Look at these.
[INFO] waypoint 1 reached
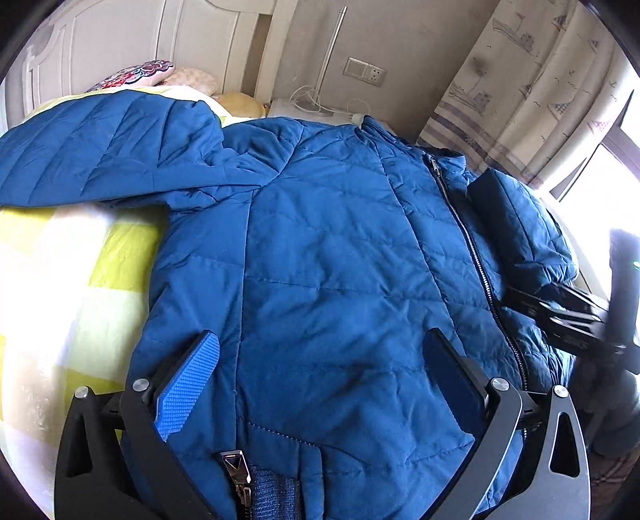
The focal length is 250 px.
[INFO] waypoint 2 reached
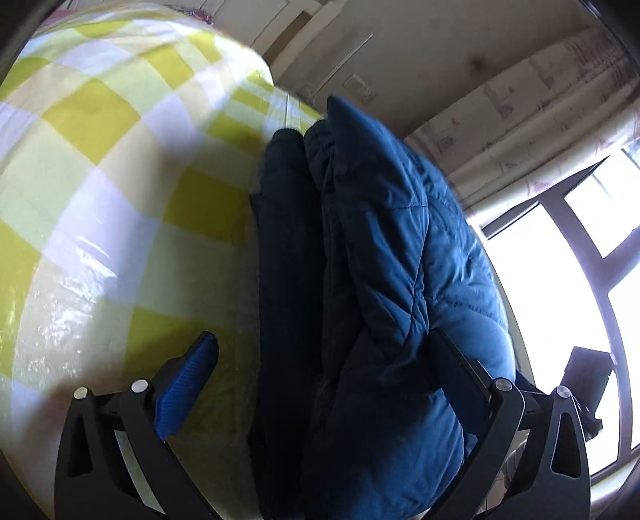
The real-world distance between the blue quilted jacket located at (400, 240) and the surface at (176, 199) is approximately 12.3cm.
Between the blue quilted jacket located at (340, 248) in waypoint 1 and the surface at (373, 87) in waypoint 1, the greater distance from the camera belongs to the surface at (373, 87) in waypoint 1.
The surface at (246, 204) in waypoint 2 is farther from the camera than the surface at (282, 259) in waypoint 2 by 3.5cm.
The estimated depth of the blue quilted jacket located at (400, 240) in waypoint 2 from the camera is 10.4cm.
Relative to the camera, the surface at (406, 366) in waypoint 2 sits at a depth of 9.1cm.
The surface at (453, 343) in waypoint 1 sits 15.1cm from the camera.
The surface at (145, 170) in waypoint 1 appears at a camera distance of 13.4cm.
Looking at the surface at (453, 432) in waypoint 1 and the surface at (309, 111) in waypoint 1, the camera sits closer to the surface at (453, 432) in waypoint 1.
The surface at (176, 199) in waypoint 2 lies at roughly 12.2cm from the camera.
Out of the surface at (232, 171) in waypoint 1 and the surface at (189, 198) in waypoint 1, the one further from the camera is the surface at (232, 171) in waypoint 1.
